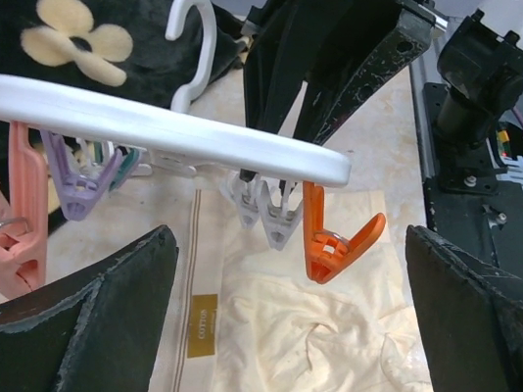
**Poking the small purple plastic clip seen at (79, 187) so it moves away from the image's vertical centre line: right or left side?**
Right.

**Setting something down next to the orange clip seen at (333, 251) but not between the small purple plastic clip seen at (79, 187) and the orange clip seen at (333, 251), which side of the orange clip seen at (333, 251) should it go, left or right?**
Right.

